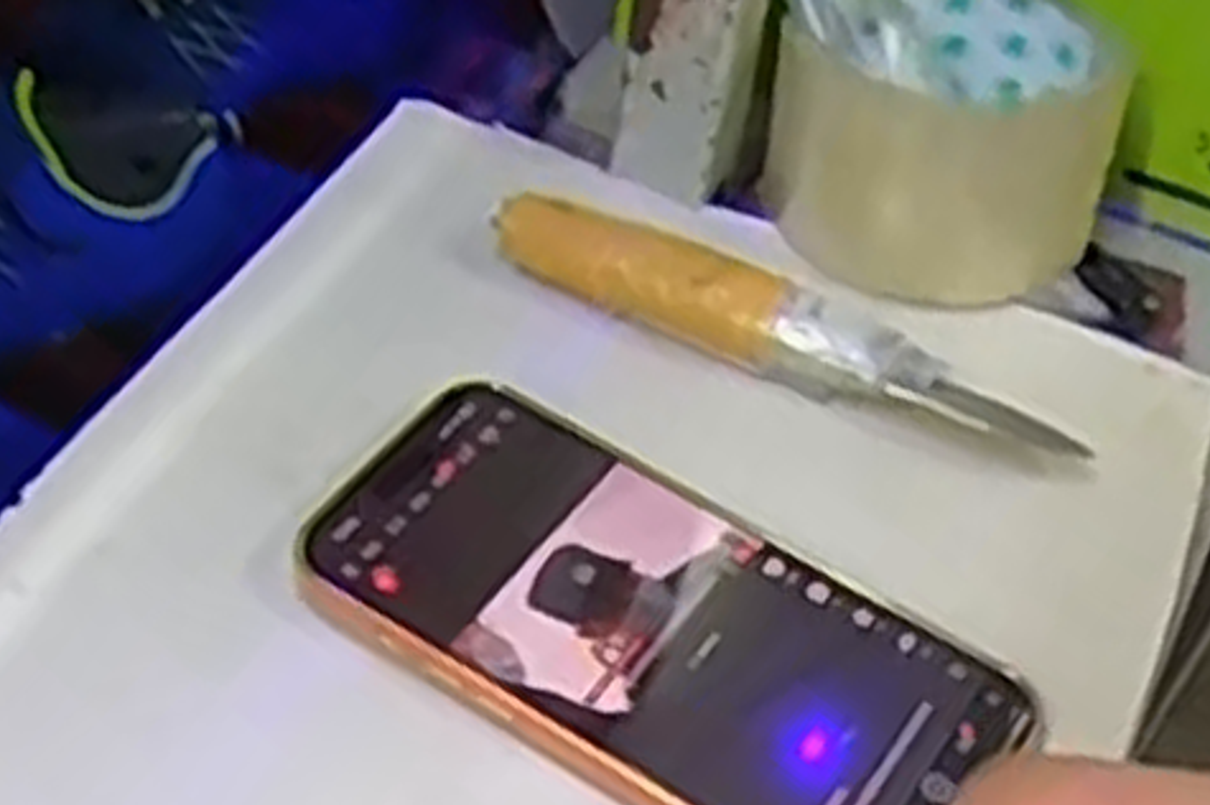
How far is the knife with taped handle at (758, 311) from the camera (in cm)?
48.3
